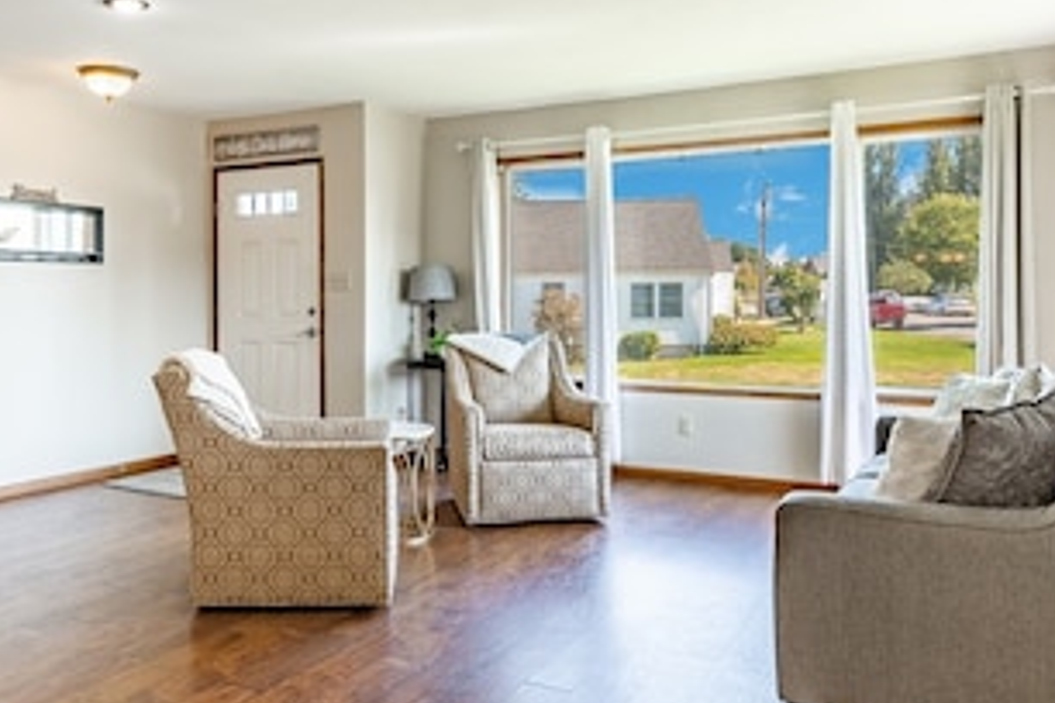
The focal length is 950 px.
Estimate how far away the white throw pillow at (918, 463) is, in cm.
238.1
